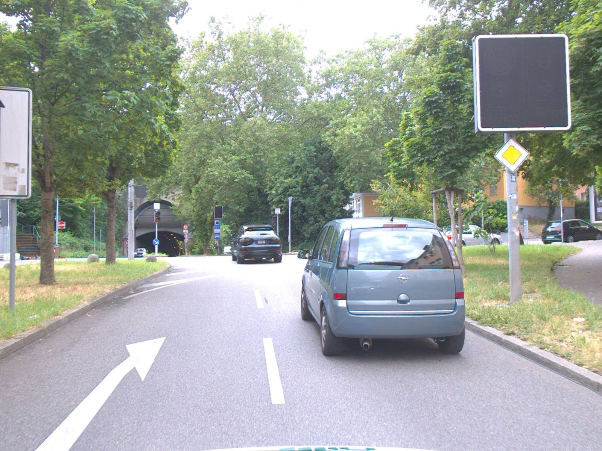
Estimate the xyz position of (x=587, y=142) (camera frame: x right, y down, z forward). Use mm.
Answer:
(5038, -1389, 10716)

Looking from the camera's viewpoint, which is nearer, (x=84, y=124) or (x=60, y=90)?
(x=60, y=90)

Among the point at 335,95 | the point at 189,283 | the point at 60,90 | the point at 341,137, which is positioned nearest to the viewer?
the point at 60,90

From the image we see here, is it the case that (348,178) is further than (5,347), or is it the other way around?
(348,178)

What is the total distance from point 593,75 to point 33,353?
1043cm

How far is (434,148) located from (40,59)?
350 inches

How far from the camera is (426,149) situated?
15.5m

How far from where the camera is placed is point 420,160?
50.2ft

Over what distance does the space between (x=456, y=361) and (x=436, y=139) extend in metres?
8.87

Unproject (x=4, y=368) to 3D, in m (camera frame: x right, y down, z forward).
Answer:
(-3.17, 1.45, 6.47)

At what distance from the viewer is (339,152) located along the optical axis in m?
49.9

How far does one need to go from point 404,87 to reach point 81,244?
52912mm

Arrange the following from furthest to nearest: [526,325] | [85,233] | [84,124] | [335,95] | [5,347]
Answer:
1. [85,233]
2. [335,95]
3. [84,124]
4. [526,325]
5. [5,347]

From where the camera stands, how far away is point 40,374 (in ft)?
20.6

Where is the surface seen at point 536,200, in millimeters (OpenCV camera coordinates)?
(22165, -2249, 57364)

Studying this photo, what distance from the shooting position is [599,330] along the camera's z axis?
7.67m

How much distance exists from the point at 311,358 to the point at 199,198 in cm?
5056

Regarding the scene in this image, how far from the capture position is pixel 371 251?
6527 mm

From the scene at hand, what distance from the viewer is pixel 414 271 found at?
20.5ft

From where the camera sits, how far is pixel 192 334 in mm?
8559

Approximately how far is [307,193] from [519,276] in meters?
34.4

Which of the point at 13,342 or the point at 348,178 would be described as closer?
the point at 13,342

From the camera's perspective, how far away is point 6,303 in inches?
446
